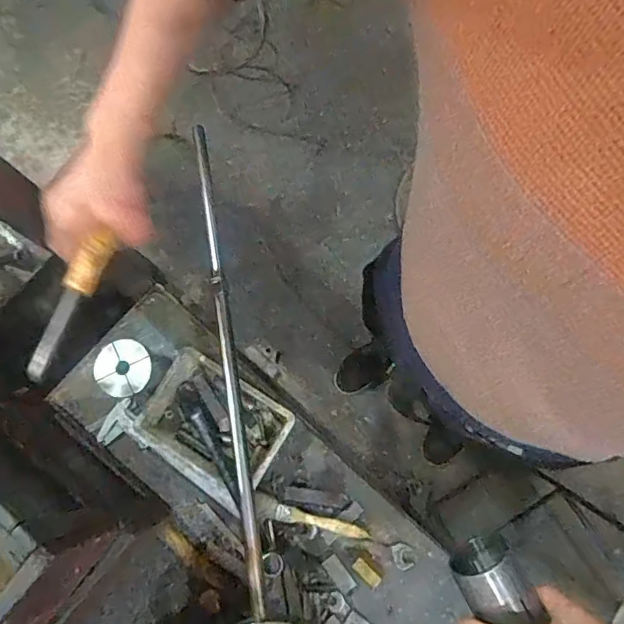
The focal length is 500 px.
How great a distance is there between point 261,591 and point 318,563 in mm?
74

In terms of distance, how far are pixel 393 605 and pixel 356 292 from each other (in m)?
0.954

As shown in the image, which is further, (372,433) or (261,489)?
(372,433)

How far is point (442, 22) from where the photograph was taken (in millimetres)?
238

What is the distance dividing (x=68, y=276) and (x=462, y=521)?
1193mm

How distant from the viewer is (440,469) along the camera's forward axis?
4.367 ft

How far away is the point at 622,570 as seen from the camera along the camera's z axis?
116.7cm

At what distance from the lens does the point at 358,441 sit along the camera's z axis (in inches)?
53.22

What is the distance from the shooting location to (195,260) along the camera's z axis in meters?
1.480

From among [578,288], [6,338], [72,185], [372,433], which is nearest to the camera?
[578,288]

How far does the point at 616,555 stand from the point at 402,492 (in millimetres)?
519

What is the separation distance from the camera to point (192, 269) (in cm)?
147.5

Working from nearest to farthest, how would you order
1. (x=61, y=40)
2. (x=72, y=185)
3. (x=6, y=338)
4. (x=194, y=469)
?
(x=72, y=185)
(x=194, y=469)
(x=6, y=338)
(x=61, y=40)

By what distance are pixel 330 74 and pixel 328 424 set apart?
1.085 metres

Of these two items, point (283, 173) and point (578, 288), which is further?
point (283, 173)

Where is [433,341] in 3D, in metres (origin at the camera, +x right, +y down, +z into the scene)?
(0.092, 0.023, 0.380)

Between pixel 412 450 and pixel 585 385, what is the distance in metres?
1.132

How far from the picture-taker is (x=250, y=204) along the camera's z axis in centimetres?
156.9

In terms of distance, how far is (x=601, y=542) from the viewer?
1.220 m

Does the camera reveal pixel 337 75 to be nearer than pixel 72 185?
No

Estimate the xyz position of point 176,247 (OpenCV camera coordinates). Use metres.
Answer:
(-0.398, -0.189, 1.473)

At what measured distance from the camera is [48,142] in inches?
63.09

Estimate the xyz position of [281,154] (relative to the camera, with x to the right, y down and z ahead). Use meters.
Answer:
(-0.097, -0.501, 1.594)
